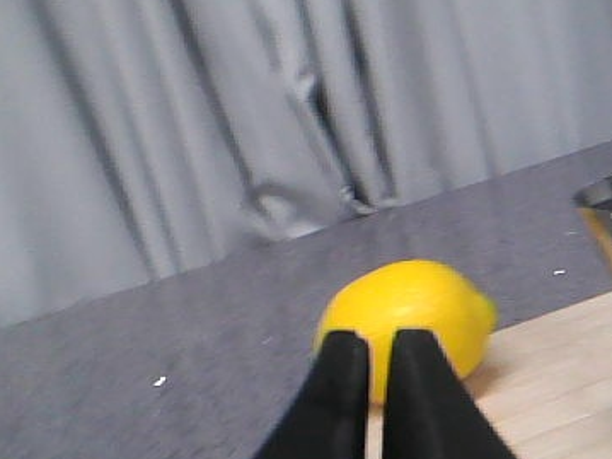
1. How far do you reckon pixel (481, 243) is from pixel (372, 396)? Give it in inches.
approx. 11.1 in
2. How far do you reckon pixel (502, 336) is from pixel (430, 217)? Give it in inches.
approx. 11.1 in
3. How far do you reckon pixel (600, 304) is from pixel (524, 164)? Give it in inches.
approx. 15.4 in
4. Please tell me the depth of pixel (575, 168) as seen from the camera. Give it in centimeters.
approx. 78.3 cm
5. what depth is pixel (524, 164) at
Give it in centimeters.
approx. 84.7 cm
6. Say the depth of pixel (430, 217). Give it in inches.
approx. 29.1 in
